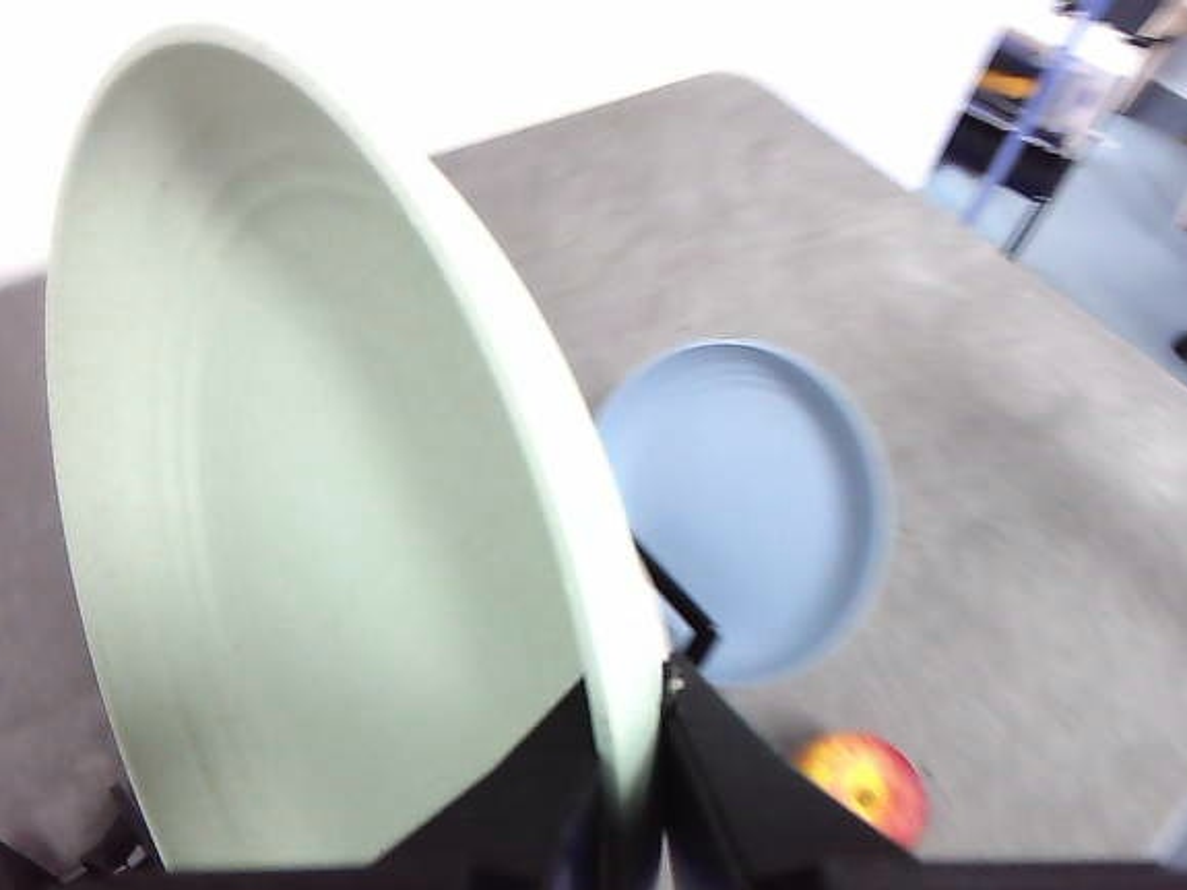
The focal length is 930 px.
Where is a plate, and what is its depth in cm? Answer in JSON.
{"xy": [752, 469], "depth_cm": 55.9}
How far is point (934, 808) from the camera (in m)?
0.551
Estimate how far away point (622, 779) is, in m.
0.100
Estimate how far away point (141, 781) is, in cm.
21.7
